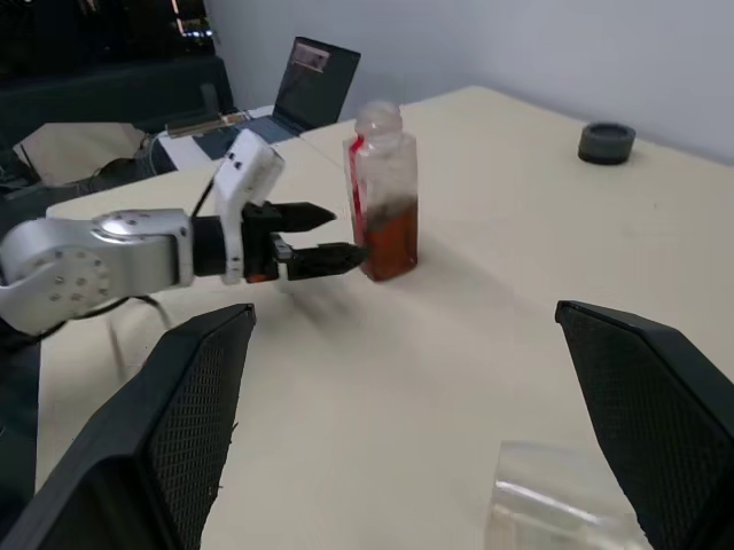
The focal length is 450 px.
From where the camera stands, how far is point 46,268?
0.890 feet

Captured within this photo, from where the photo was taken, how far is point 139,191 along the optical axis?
61.3 centimetres

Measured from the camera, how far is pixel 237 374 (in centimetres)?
9.0

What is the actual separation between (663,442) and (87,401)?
0.375 metres

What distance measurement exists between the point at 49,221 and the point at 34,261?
0.035m

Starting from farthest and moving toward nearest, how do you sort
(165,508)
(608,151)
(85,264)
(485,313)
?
1. (608,151)
2. (485,313)
3. (85,264)
4. (165,508)

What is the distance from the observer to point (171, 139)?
1016 millimetres

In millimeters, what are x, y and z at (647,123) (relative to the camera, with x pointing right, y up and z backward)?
(395, 212, -610)

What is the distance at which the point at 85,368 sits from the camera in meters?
0.362

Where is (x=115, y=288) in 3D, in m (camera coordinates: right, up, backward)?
(-0.165, -0.007, -0.302)

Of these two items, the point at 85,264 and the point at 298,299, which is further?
the point at 298,299

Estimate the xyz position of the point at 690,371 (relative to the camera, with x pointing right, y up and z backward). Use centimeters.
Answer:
(4.9, -1.4, -6.6)

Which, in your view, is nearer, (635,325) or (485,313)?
(635,325)

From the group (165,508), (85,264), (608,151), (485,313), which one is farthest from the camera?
(608,151)

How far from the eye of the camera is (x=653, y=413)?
7.0cm

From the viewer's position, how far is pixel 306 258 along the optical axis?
0.352 meters

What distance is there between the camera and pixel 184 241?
317 millimetres

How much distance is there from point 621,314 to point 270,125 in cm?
106.2

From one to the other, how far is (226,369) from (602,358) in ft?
0.232

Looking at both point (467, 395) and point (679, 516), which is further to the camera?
point (467, 395)

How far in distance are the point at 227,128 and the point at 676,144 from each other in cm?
87.6

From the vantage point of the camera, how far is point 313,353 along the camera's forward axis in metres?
0.358

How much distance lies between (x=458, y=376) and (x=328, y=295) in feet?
0.463
